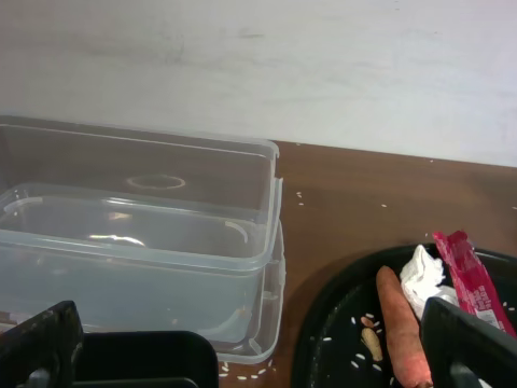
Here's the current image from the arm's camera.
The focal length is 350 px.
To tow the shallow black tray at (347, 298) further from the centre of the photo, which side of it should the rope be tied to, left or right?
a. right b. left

a

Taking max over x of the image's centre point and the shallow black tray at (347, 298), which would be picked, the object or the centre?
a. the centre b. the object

b

